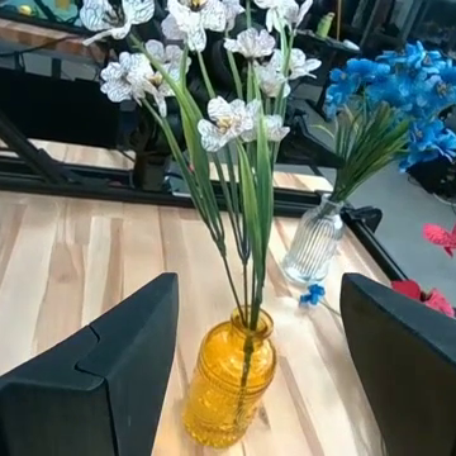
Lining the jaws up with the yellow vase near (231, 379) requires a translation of 1.1 centimeters to the left and 16.6 centimeters down.
